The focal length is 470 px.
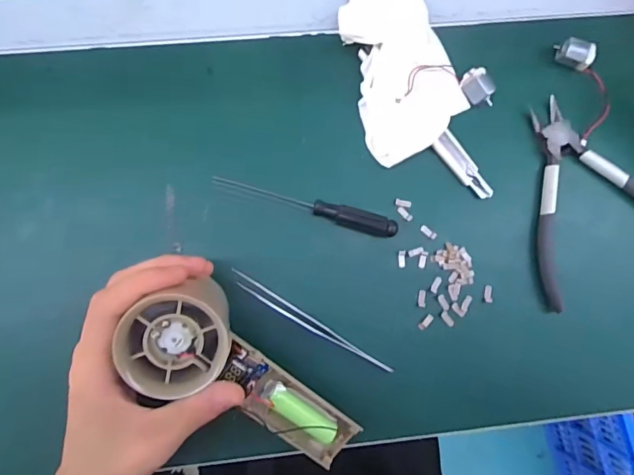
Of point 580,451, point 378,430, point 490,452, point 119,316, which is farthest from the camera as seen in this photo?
point 490,452

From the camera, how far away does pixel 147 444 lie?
0.825 ft

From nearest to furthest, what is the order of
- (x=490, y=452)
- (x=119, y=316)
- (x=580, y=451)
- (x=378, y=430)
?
(x=119, y=316) < (x=378, y=430) < (x=580, y=451) < (x=490, y=452)

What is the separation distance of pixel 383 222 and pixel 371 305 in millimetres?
59

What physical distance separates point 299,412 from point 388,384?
7.6 centimetres

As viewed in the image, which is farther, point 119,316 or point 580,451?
point 580,451

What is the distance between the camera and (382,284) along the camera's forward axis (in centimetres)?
33.7

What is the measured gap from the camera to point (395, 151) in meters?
0.34

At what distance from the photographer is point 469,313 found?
0.34m

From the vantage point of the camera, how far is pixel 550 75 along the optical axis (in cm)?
35.5

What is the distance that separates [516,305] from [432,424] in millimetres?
105

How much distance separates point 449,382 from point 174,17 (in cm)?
32.5

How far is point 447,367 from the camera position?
33.4 cm

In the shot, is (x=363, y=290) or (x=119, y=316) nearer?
(x=119, y=316)

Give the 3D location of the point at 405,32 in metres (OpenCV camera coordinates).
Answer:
(0.064, -0.147, 0.333)

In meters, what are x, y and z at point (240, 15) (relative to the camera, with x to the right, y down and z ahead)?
(-0.056, -0.163, 0.341)

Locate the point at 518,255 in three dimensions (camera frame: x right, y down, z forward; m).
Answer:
(0.149, 0.013, 0.346)

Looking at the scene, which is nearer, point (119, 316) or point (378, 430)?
point (119, 316)

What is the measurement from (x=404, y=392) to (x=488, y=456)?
956 millimetres

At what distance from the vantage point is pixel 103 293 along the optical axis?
242 mm

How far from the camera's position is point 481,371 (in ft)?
1.11

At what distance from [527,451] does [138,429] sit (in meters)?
1.06

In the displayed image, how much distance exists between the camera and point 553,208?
13.53 inches
